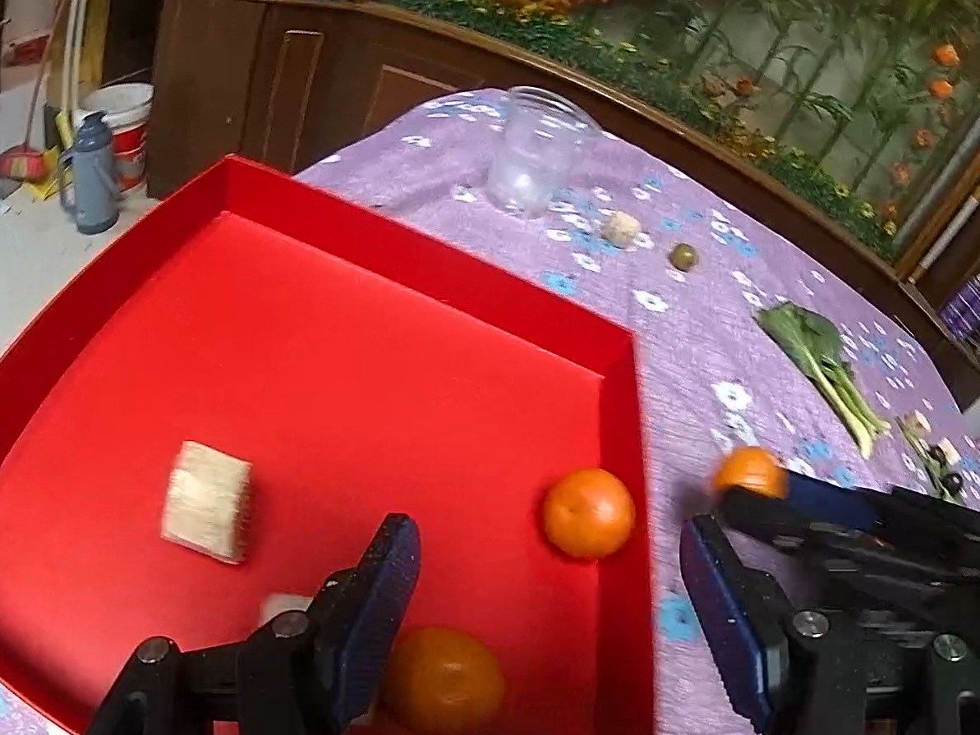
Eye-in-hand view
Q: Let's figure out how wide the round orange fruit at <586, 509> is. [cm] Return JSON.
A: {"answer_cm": 3.4}
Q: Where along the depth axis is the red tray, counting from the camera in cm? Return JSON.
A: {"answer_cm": 18.9}
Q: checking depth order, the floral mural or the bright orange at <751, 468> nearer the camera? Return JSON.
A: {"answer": "bright orange"}
